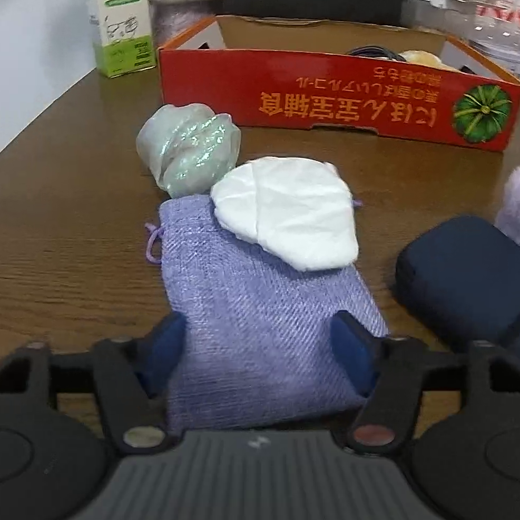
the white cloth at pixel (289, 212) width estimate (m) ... 0.069
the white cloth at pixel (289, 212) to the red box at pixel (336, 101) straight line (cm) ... 16.2
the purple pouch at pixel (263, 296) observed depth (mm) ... 174
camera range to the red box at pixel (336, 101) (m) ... 0.313
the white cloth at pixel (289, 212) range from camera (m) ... 0.193
